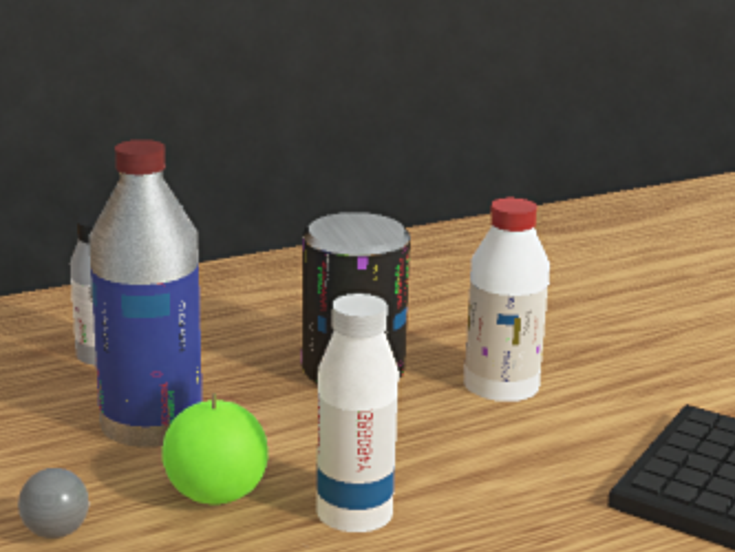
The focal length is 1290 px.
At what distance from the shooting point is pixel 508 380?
2.930ft

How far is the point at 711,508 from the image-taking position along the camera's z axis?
0.75 m

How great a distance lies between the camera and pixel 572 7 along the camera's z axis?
141.9cm

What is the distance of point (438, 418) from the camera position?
874 millimetres

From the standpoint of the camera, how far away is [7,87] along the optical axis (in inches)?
45.35

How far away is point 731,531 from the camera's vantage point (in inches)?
29.16

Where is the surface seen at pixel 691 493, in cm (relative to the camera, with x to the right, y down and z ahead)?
(18.8, 12.6, 76.7)

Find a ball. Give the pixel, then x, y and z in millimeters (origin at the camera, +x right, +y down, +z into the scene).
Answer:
[54,502], at (-173, 125, 709)

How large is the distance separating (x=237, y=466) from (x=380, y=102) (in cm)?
67.6

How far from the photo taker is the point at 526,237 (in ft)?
2.84

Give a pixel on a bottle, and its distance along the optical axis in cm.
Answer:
(144, 301), 78.7 cm

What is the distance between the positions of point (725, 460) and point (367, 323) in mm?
257

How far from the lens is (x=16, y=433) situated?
83.6cm

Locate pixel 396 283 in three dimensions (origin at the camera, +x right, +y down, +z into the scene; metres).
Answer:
(0.019, 0.005, 0.878)
